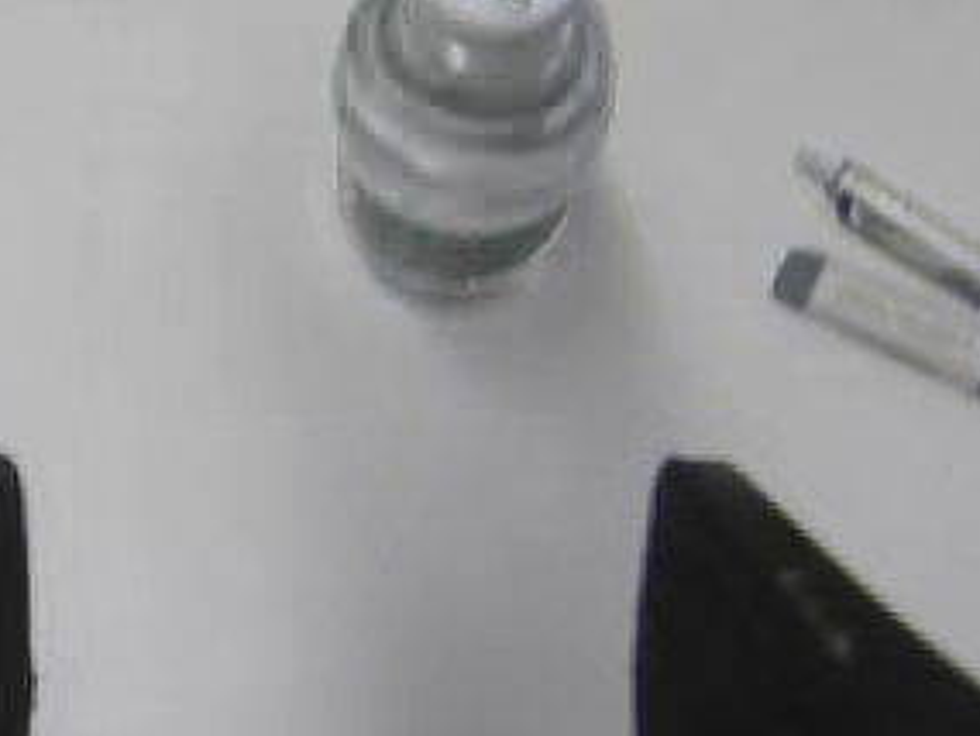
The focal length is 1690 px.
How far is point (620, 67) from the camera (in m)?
0.455
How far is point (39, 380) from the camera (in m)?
0.436
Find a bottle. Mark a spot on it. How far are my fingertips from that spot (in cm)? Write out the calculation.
Where the fingertips would meet: pixel (332, 624), depth ≈ 12.0 cm
Bottle: pixel (472, 101), depth ≈ 31.4 cm
Ahead = object depth - fingertip depth = 31.4 - 12.0 = 19.4 cm
Right of the fingertips ≈ 3.0 cm
Down from the fingertips ≈ -4.0 cm
Straight-line distance = √(ahead² + right² + down²) = √(19.4² + 3.0² + (-4.0)²) = 20.0 cm
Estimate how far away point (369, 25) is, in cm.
32.8
